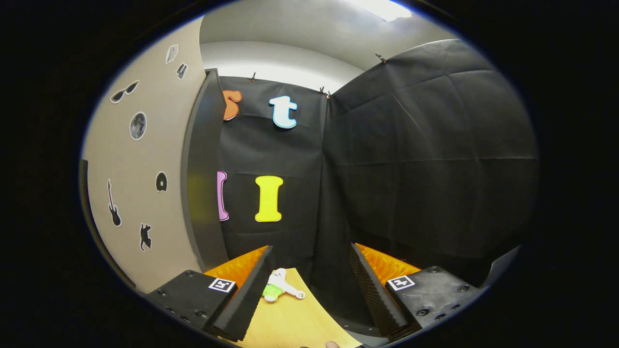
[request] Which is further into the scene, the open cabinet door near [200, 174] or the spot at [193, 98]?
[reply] Looks like the open cabinet door near [200, 174].
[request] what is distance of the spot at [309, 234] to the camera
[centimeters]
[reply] Roughly 94.2 centimeters.
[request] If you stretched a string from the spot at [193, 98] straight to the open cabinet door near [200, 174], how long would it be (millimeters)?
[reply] Somewhere around 246 millimeters.
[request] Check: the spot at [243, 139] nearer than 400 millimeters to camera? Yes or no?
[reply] no
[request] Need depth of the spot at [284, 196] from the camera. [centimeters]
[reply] Around 86.0 centimeters.
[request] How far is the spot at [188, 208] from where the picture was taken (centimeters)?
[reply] Looks like 27.8 centimeters.
